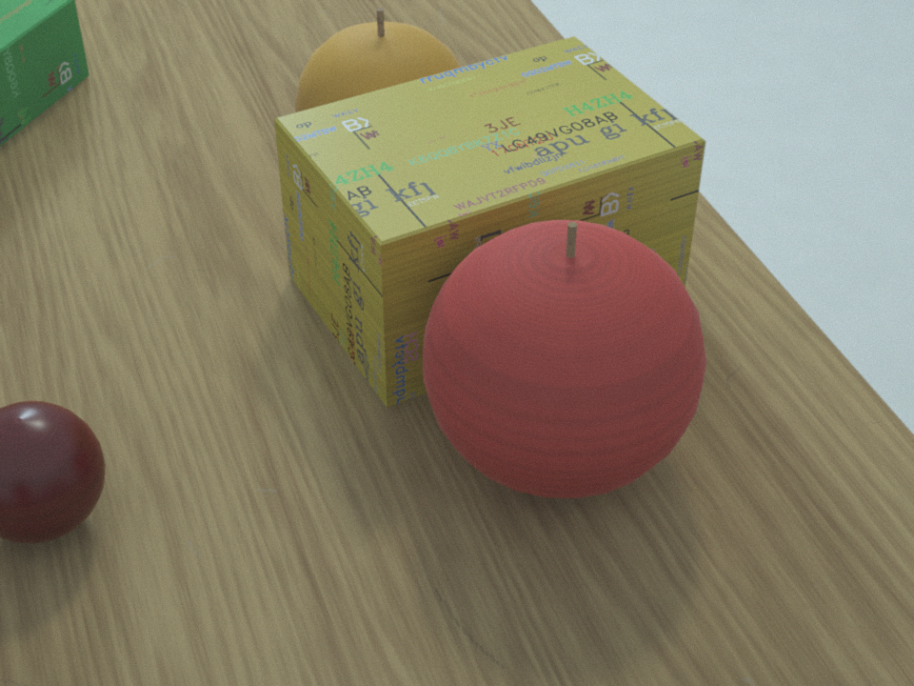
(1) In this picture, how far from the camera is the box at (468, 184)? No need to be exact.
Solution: 419 mm
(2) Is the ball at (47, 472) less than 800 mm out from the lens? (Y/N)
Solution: Y
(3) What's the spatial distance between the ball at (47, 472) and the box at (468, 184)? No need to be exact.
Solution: 147 mm
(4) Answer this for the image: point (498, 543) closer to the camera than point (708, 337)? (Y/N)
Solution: Y
